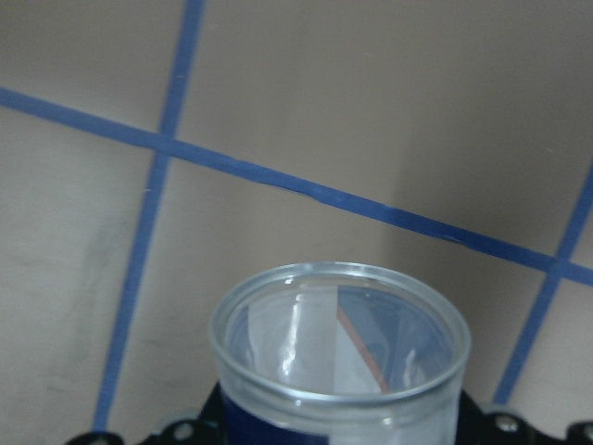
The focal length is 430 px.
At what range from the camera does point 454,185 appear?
0.241 m

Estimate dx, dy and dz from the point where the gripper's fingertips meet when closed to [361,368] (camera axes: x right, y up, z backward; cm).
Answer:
(1.5, -0.3, -2.0)

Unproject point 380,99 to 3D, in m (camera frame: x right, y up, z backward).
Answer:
(0.045, 0.067, -0.232)

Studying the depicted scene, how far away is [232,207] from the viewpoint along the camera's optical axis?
24.4cm

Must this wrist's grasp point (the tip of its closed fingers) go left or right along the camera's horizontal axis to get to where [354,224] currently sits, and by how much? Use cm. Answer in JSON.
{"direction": "right", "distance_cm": 2.0}

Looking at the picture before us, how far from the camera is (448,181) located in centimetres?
24.1

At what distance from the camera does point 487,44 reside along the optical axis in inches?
8.91

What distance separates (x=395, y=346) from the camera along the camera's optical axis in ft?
0.601

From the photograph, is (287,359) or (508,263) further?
(508,263)

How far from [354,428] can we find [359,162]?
148 mm

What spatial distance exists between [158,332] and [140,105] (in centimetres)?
13.3

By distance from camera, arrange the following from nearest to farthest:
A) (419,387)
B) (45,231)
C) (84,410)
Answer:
1. (419,387)
2. (45,231)
3. (84,410)

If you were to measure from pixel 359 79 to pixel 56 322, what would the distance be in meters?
0.227

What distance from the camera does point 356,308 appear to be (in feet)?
0.614

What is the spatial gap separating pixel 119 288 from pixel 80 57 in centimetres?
13.0

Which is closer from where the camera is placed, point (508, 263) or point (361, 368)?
point (361, 368)

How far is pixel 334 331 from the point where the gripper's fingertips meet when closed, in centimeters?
2.6

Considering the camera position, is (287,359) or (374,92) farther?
(374,92)

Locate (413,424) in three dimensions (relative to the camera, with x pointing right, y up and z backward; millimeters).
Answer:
(35, -60, -130)

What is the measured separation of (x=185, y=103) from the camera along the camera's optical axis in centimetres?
23.3

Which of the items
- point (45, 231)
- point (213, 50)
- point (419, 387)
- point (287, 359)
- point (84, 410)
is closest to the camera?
point (419, 387)

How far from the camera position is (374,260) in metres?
0.250

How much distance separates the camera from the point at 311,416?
0.410 ft

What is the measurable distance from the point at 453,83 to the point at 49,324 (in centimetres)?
27.2

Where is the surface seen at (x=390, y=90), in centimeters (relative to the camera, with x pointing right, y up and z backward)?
(5.0, 7.2, -23.1)

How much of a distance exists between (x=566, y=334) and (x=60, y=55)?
0.330m

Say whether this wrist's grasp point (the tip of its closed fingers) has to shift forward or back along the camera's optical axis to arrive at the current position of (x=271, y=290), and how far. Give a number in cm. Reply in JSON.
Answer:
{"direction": "forward", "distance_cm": 2.8}
